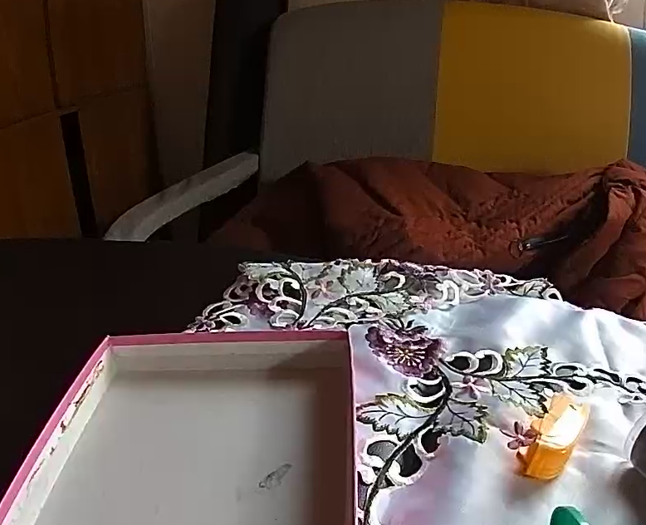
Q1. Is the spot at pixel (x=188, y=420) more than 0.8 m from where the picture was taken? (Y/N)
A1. N

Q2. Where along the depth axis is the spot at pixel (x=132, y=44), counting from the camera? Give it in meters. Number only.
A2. 1.330

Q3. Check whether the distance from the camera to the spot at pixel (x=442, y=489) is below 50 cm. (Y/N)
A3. Y

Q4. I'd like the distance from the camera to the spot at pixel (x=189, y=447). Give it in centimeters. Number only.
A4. 28.6

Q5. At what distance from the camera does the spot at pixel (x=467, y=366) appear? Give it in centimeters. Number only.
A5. 36.2

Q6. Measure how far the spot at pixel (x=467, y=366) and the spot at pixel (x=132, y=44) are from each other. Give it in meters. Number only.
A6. 1.377

